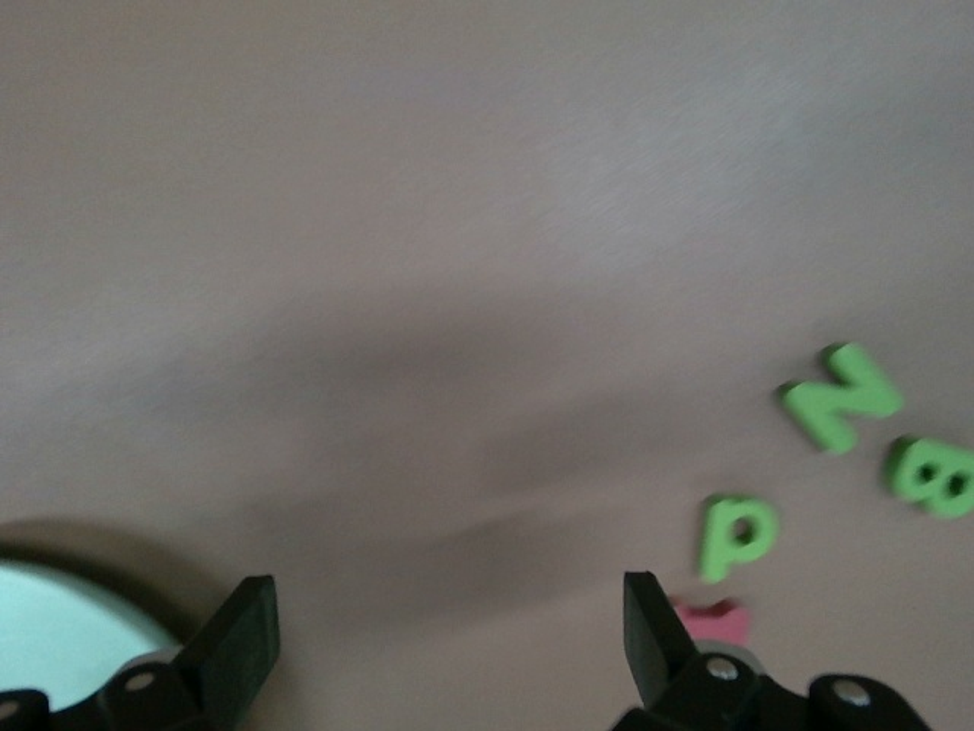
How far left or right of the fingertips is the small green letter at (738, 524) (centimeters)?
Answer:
right by 10.5 cm
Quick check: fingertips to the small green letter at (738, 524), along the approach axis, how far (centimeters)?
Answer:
approx. 5.7 cm
